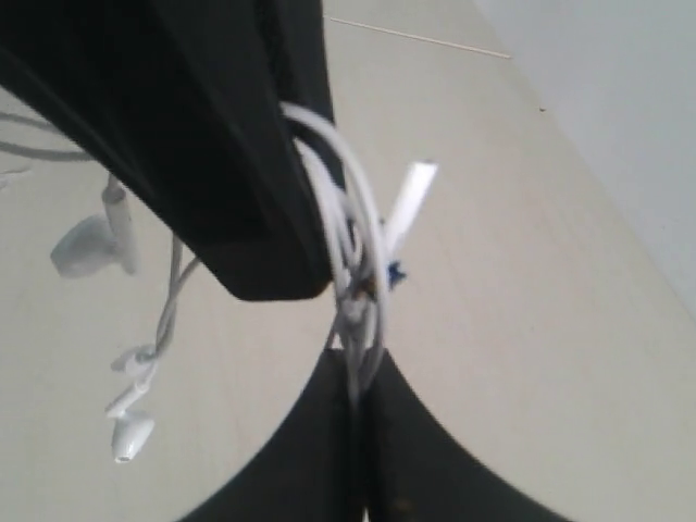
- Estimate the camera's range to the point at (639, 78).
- 0.638 meters
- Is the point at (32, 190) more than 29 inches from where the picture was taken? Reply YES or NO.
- NO
